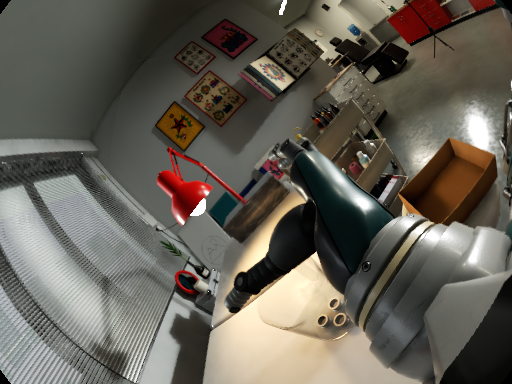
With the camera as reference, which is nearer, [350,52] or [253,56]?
[253,56]

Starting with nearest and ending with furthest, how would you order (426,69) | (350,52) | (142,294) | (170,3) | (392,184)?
(392,184)
(142,294)
(170,3)
(426,69)
(350,52)

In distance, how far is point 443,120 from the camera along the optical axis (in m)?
0.907

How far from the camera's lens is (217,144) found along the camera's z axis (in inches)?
82.49

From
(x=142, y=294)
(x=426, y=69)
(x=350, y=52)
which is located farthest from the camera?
(x=350, y=52)

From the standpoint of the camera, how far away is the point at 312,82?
2.031 metres

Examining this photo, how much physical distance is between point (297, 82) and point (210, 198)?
5.894 feet

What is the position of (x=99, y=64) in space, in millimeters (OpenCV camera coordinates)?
(-1683, -1371, 1173)

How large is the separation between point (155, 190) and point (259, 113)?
1585 millimetres

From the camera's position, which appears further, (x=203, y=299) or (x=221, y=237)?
(x=221, y=237)

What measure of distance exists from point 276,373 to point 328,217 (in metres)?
0.393

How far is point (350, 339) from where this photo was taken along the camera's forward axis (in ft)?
0.703

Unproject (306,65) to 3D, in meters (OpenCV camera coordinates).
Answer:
(0.610, -1.529, 1.856)

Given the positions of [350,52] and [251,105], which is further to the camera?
[350,52]

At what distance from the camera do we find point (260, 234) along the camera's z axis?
35.14 inches

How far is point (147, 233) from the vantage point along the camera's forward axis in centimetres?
175.4

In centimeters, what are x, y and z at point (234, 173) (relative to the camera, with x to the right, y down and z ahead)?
(-25.1, -21.6, 217.5)

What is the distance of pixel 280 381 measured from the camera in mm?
228

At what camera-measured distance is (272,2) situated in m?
2.592

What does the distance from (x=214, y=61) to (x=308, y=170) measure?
2448mm

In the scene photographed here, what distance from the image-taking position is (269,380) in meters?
0.244

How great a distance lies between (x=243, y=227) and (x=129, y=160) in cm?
197.0

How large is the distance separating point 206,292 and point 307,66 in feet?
8.734
